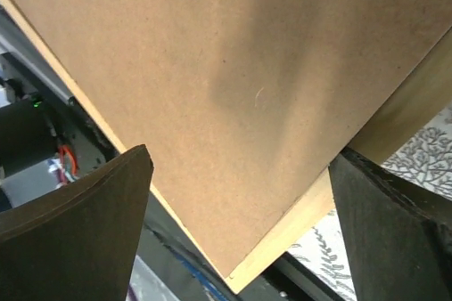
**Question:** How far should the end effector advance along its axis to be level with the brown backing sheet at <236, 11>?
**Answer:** 2.1 inches.

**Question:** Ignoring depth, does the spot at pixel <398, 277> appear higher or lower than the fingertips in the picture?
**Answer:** Lower.

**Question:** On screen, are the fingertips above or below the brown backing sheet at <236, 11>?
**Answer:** Below.

